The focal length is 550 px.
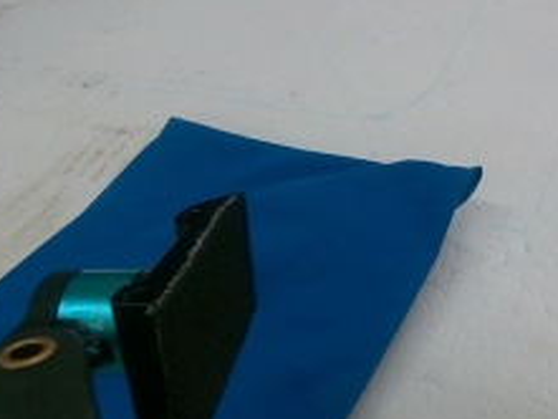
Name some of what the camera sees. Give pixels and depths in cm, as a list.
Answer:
- blue cloth [309,258]: 21.6 cm

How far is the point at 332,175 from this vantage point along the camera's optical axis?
0.24m

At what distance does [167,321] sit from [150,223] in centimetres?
19.5

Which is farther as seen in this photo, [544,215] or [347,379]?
[544,215]

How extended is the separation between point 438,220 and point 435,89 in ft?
0.33

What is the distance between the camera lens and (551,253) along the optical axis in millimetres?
189

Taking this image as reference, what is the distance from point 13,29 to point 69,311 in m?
0.48

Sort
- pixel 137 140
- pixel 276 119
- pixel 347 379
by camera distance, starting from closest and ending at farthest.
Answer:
pixel 347 379 < pixel 276 119 < pixel 137 140

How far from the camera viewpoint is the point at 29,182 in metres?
0.33

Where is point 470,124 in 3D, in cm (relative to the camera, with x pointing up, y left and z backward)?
(4.0, -9.1, -25.0)

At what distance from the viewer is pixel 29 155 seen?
1.132ft

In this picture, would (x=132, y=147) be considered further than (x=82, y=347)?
Yes

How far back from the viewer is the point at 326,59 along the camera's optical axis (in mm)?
327

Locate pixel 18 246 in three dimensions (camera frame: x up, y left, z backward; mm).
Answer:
(-18, 122, -288)

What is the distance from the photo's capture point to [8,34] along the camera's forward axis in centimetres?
49.3

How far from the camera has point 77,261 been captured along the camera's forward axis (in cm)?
26.3

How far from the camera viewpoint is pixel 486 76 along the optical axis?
272 mm
